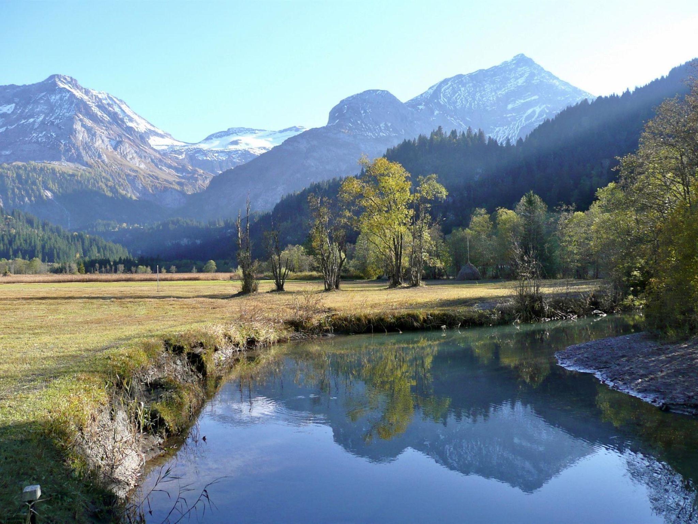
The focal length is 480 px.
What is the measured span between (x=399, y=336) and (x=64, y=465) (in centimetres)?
2113

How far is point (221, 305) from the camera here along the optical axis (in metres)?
32.4

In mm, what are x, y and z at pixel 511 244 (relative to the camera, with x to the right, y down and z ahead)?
(23034, -2533, 67562)

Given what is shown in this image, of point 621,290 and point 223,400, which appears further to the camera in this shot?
point 621,290

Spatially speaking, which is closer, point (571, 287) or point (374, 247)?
point (571, 287)

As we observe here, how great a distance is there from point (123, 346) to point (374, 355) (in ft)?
36.8

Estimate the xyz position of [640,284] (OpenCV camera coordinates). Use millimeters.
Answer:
(18055, 1363, 29594)

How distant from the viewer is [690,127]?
20.8m

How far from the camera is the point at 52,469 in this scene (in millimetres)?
7238

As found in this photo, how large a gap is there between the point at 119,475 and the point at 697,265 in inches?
704

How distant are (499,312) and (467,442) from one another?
66.2ft

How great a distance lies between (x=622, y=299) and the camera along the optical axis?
32.9 m

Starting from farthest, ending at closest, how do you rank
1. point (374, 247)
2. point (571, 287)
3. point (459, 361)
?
point (374, 247) > point (571, 287) > point (459, 361)

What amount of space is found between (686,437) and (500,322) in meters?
19.3

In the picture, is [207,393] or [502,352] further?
[502,352]

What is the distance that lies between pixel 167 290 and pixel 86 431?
4353 centimetres

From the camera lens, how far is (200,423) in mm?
13188

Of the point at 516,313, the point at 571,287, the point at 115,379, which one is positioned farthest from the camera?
the point at 571,287

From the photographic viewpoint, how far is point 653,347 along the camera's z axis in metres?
18.6

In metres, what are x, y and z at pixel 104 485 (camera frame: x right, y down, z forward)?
(-4.06, 3.71, 7.94)

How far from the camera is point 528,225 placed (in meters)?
67.9

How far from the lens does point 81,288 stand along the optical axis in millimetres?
56969

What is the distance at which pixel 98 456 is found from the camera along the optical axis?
332 inches
